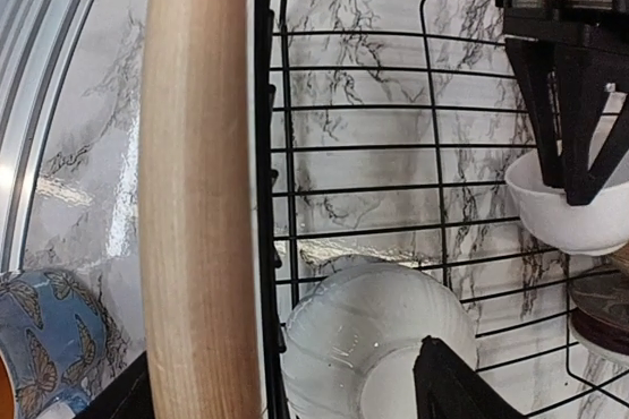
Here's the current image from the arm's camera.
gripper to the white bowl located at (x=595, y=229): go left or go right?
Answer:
right
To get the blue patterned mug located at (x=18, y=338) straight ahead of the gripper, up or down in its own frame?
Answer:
down
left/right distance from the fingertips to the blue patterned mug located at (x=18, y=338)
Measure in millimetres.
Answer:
left by 125 millimetres
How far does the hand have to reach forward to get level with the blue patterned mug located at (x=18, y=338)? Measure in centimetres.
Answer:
2.9 centimetres
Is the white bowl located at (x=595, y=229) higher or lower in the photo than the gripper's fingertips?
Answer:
higher
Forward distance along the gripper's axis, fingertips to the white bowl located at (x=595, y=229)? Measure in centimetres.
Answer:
6.0 centimetres
